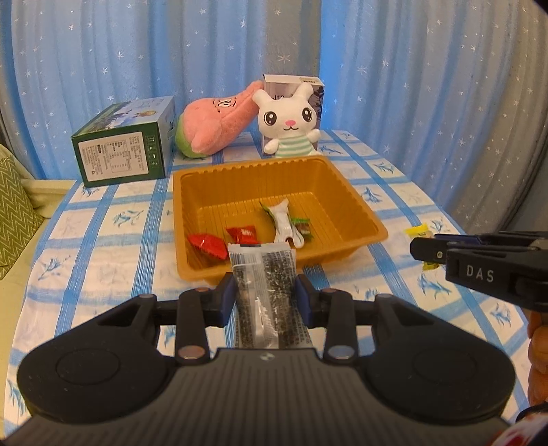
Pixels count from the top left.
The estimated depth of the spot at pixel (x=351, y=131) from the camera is 0.800 meters.
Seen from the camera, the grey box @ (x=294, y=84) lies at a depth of 0.500 meters.
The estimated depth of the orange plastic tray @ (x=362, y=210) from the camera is 0.357 meters.
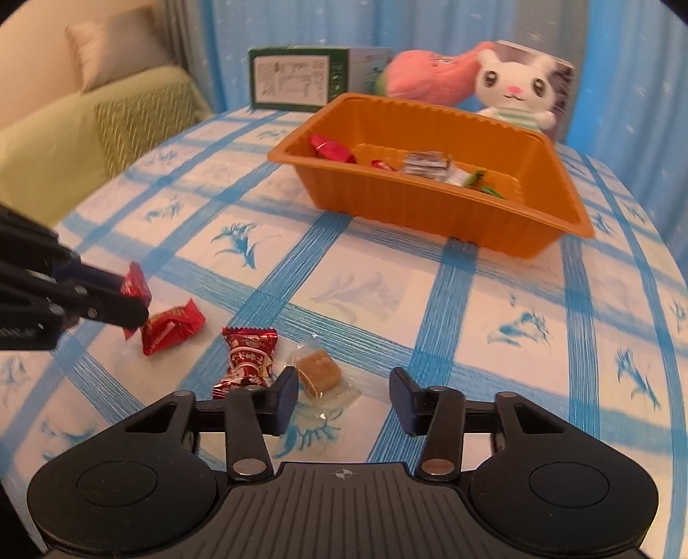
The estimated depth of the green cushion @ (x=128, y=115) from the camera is 0.805 meters.
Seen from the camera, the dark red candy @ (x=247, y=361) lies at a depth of 0.168 meters.
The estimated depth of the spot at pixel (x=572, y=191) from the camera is 0.225 meters.
